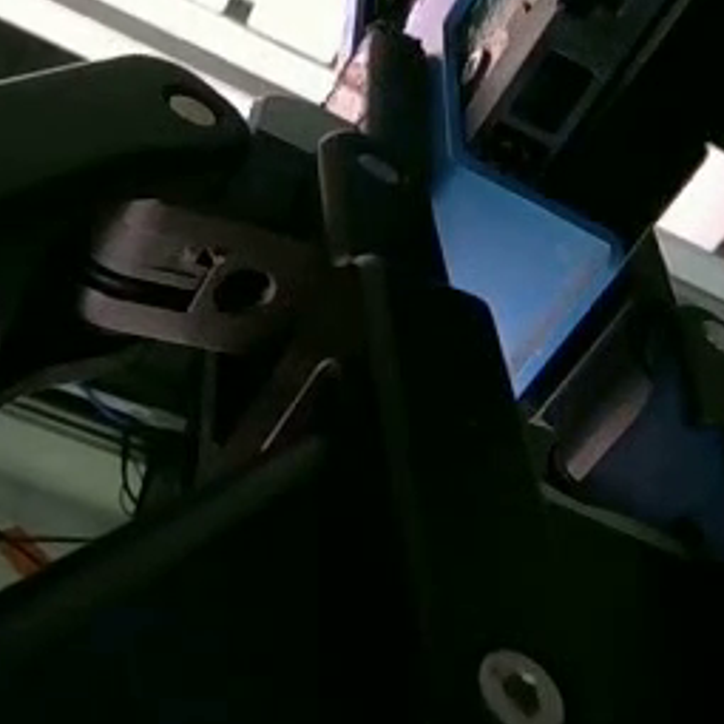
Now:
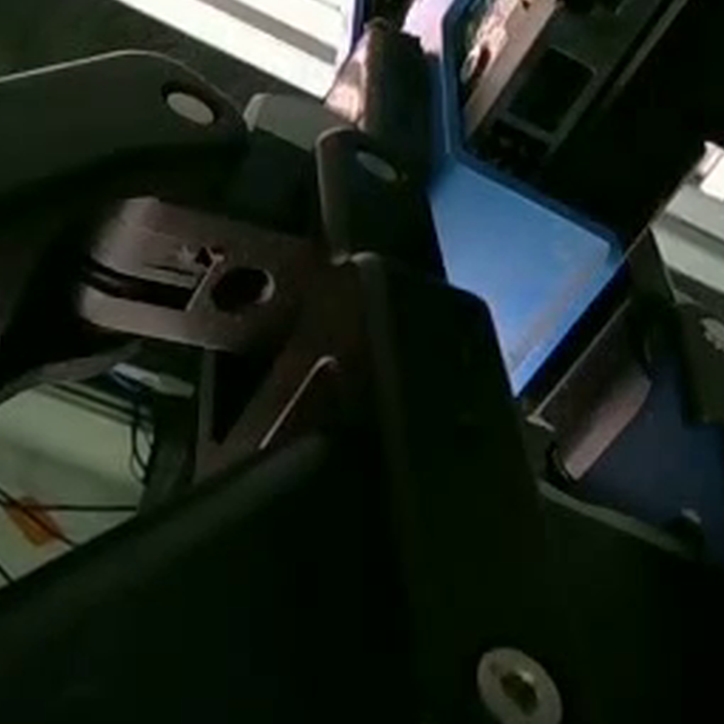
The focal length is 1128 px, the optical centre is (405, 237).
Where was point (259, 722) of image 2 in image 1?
on the gripper
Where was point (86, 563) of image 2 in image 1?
on the gripper
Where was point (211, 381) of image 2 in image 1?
on the gripper
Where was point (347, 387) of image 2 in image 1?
on the gripper
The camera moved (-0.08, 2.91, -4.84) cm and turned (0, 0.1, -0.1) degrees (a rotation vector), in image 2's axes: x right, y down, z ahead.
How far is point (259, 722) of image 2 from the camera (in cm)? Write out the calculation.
In image 1: it moves with the camera, so can't triangulate
Depth ~ 6.3 cm
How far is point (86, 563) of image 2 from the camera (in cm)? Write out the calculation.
In image 1: it moves with the camera, so can't triangulate
Depth ~ 6.8 cm
